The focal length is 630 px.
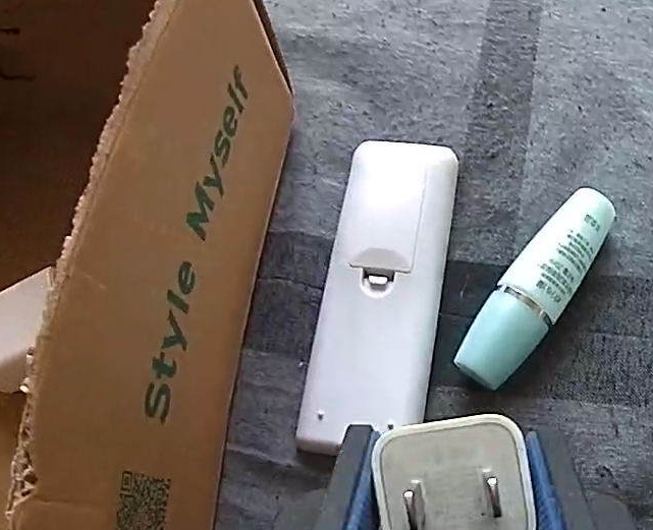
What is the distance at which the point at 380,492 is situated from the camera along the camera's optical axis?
0.341 feet

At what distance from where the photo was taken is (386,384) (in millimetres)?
223

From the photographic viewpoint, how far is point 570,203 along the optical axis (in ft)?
0.75

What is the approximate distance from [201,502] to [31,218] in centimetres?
18.1

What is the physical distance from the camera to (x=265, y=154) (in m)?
0.26

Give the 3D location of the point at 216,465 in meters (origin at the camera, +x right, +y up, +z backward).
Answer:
(-0.044, -0.075, -0.229)

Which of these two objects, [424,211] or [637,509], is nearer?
[637,509]

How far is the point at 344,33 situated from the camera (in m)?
0.31

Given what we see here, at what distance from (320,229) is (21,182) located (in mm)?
180

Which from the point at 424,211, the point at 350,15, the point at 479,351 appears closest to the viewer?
the point at 479,351

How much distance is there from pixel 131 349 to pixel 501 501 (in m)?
0.12

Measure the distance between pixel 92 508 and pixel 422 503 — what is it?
9.9cm

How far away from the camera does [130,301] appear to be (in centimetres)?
17.3

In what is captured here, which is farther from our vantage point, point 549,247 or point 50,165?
point 50,165

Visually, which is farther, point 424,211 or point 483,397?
point 424,211

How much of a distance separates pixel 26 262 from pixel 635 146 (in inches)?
11.68

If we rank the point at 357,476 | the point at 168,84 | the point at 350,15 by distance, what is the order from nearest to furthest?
the point at 357,476 → the point at 168,84 → the point at 350,15

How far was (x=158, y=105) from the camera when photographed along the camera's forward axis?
177mm

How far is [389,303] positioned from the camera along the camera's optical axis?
0.23m

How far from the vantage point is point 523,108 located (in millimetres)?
270

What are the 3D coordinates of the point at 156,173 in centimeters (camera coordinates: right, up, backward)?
(-5.1, 2.7, -18.1)

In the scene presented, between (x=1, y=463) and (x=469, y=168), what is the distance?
0.837 ft

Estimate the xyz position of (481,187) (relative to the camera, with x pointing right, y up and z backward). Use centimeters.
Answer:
(6.5, 3.3, -26.0)
